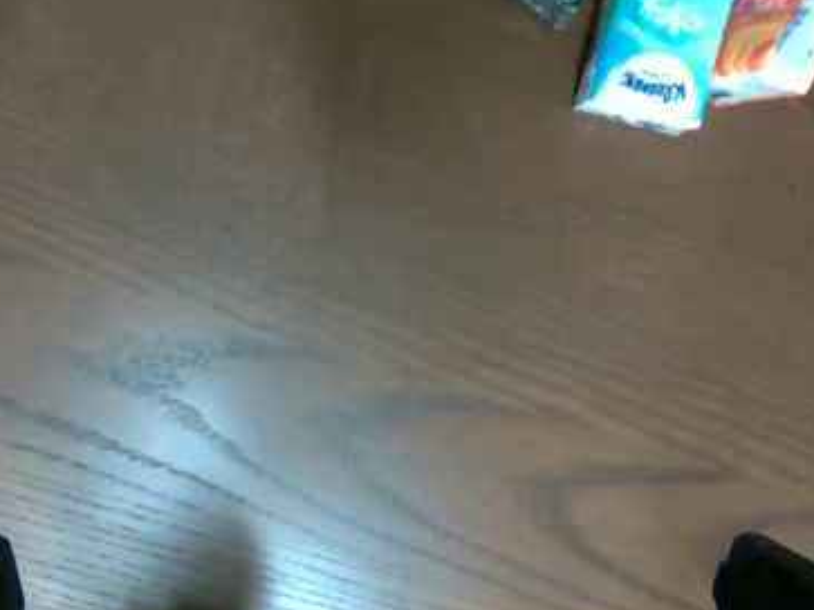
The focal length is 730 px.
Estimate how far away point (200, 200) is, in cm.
33.5
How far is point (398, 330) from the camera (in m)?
0.351
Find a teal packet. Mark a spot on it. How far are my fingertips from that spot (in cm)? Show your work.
Where the fingertips would meet: pixel (352, 578), depth ~ 9.5 cm
Teal packet: pixel (662, 19), depth ~ 31.4 cm
Ahead = object depth - fingertip depth = 31.4 - 9.5 = 21.9 cm
Right of the fingertips ~ 13.2 cm
Down from the fingertips ~ -16.4 cm
Straight-line distance = sqrt(ahead**2 + right**2 + down**2) = sqrt(21.9**2 + 13.2**2 + (-16.4)**2) = 30.4 cm
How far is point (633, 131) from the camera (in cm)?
35.2
